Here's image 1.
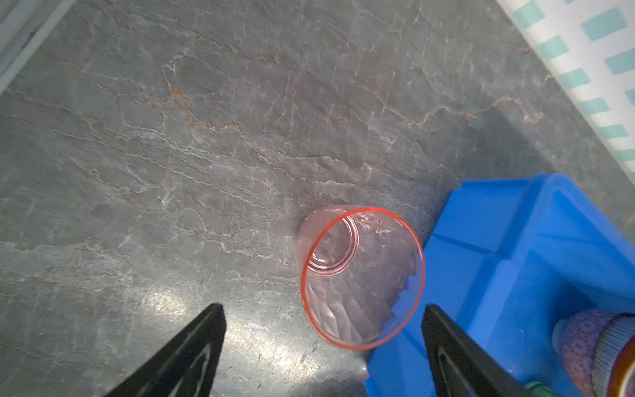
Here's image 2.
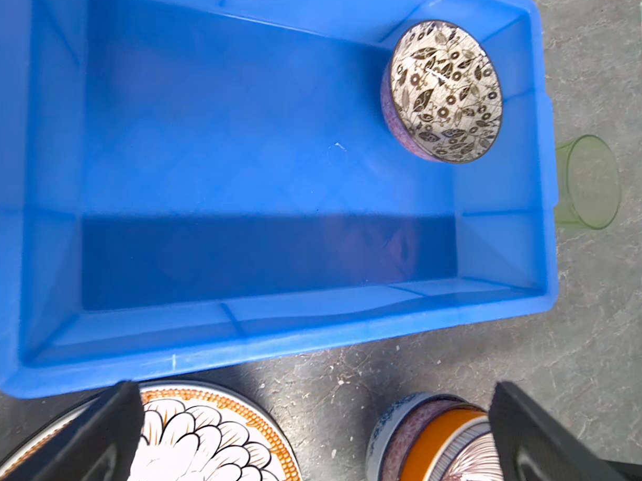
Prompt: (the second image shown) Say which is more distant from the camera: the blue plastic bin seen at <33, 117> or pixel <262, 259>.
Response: pixel <262, 259>

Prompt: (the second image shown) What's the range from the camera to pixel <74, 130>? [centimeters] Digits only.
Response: 21.3

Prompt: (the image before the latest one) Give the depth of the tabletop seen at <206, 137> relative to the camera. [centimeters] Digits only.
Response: 19.1

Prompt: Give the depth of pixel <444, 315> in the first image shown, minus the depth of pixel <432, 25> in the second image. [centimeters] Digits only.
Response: -20.3

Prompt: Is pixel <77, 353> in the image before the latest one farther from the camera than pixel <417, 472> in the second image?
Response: No

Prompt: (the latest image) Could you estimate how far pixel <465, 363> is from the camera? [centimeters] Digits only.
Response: 38.5

